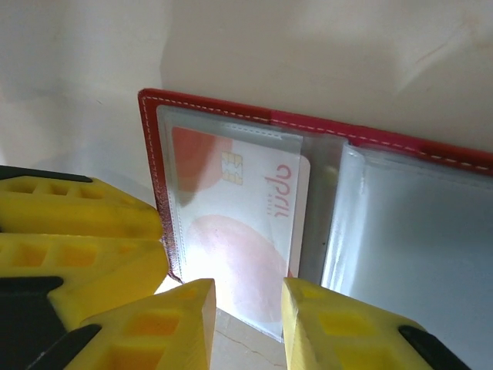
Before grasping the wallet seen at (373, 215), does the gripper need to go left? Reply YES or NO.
NO

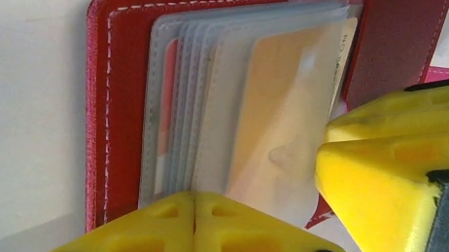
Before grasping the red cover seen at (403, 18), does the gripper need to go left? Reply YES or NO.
NO

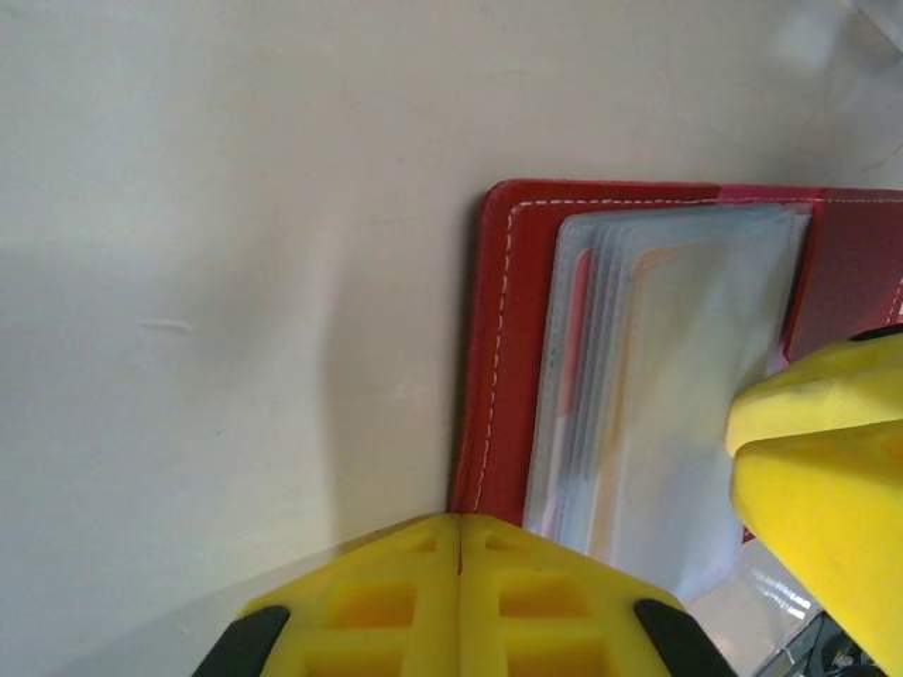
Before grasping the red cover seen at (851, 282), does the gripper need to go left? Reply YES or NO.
NO

